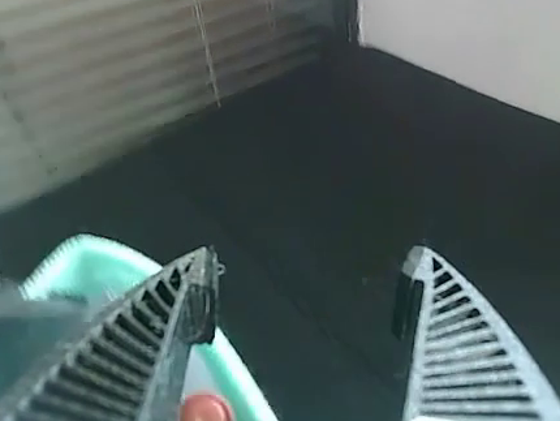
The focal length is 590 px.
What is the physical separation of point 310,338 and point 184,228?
0.592 ft

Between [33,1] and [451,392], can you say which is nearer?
[451,392]

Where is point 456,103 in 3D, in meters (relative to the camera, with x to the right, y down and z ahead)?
(0.193, -0.117, 0.643)

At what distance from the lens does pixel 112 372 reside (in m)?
0.097

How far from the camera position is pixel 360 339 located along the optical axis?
1.363ft

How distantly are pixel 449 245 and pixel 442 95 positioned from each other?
0.250 metres

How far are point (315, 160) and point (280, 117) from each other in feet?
0.344

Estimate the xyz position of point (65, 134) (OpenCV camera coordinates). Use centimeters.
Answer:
(-23.7, -8.3, 63.9)

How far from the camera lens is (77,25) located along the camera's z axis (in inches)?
23.31

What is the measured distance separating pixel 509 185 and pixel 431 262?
429 millimetres

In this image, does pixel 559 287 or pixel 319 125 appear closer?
pixel 559 287

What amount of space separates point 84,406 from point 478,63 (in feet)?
1.991

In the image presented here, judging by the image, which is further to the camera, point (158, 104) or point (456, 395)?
point (158, 104)

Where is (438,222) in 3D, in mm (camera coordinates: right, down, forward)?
(133, 10, 499)

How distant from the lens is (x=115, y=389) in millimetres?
94

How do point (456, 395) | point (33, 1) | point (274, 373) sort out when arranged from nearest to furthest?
point (456, 395)
point (274, 373)
point (33, 1)

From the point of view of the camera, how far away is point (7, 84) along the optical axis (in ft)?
1.905

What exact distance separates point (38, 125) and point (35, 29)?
103 mm

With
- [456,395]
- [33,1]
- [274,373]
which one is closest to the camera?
[456,395]

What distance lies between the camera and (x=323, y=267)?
47.7 centimetres

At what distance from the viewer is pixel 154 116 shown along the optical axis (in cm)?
69.0

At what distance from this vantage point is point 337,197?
54.6 centimetres

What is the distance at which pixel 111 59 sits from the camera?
62.9 cm
